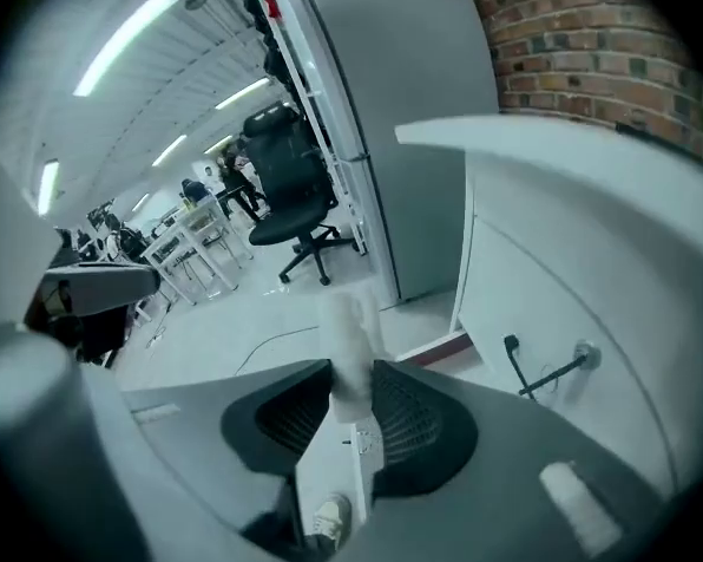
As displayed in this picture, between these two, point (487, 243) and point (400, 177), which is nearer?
point (487, 243)

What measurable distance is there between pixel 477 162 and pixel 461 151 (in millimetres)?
495

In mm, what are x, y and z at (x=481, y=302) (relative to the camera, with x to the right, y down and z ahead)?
(163, 28, 194)

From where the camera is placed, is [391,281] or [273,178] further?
[273,178]

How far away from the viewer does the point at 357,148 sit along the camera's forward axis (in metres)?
0.40

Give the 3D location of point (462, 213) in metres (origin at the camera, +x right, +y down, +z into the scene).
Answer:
(0.420, -0.253, 0.579)

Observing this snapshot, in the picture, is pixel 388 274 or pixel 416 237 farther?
pixel 388 274

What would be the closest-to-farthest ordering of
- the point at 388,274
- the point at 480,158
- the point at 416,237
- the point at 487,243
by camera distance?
the point at 480,158 < the point at 487,243 < the point at 416,237 < the point at 388,274

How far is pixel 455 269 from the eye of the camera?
2.543 ft

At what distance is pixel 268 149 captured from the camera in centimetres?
99.9

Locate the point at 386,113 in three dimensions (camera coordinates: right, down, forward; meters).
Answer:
(0.090, -0.431, 0.351)

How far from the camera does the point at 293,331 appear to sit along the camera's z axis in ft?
3.23

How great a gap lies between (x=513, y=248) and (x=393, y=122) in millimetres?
466

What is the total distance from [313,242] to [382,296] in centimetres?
64.4

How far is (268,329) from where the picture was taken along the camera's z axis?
3.443ft

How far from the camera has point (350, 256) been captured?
1.31 meters

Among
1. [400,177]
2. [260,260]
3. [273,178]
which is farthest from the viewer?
[260,260]

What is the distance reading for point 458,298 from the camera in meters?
0.26

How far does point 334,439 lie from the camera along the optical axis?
1.869 feet

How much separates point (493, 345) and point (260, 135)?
1.56 m

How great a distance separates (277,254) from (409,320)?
4.779ft

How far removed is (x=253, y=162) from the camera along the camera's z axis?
1.05 m

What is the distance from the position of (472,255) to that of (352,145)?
41.2 centimetres
